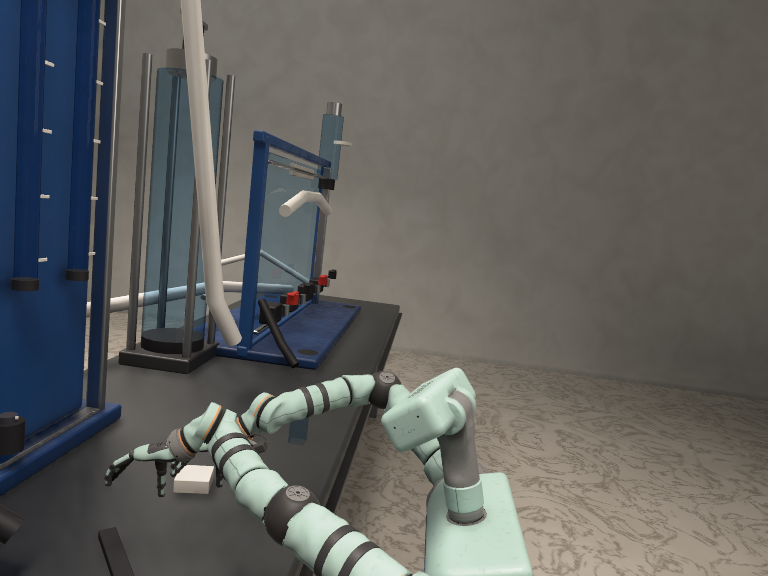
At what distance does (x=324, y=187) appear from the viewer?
12.660 ft

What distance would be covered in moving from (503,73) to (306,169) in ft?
12.200

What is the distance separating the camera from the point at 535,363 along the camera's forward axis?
658.5cm

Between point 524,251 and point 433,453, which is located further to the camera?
point 524,251

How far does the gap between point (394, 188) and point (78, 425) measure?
5.127m

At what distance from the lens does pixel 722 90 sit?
19.810 ft

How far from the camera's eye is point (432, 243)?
21.371 ft

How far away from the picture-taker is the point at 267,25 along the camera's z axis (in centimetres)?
636.7

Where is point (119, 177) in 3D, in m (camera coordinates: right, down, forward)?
(-3.057, -1.277, 6.740)

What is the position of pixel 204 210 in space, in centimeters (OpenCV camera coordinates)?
(-62.9, -27.2, 204.3)

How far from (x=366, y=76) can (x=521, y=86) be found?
166.7cm

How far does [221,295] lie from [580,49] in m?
5.394

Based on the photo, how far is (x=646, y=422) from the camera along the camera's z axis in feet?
17.021

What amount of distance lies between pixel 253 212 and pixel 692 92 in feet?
17.799

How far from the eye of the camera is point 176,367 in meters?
2.368

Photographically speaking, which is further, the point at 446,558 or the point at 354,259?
the point at 354,259

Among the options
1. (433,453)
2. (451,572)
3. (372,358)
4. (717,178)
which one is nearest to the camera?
(451,572)

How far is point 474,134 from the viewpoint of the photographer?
632.0 centimetres

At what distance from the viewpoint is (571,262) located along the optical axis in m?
6.404

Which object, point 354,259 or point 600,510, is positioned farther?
point 354,259

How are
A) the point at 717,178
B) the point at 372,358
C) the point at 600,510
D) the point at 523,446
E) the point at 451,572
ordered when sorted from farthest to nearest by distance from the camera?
the point at 717,178
the point at 523,446
the point at 600,510
the point at 372,358
the point at 451,572

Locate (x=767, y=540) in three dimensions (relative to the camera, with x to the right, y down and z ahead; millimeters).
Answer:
(2194, 1445, 3337)

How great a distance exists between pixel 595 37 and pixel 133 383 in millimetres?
5816
